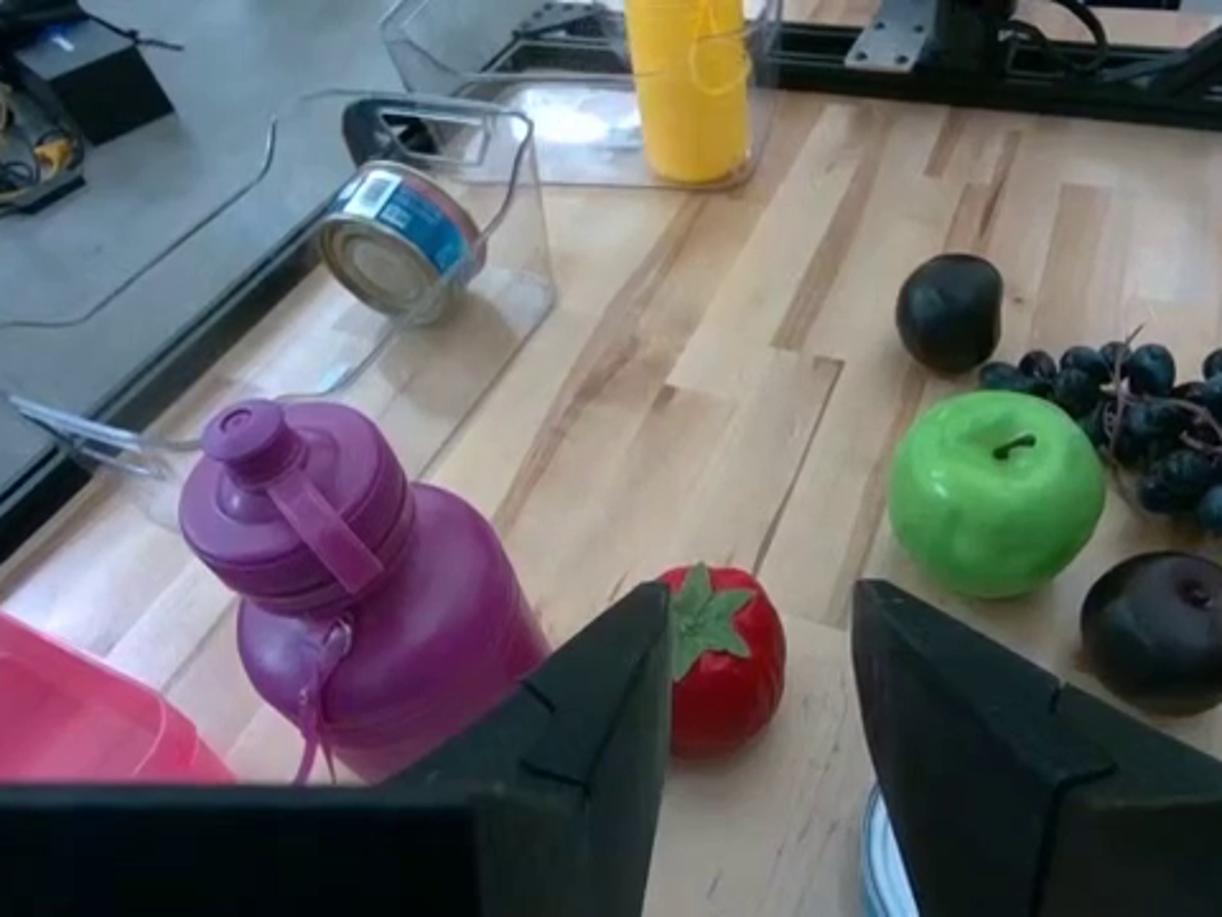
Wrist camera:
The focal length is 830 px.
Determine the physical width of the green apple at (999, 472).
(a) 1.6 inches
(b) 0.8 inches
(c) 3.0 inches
c
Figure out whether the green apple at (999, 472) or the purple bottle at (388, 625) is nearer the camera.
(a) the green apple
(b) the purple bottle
b
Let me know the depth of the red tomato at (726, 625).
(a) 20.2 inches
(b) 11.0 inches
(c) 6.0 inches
b
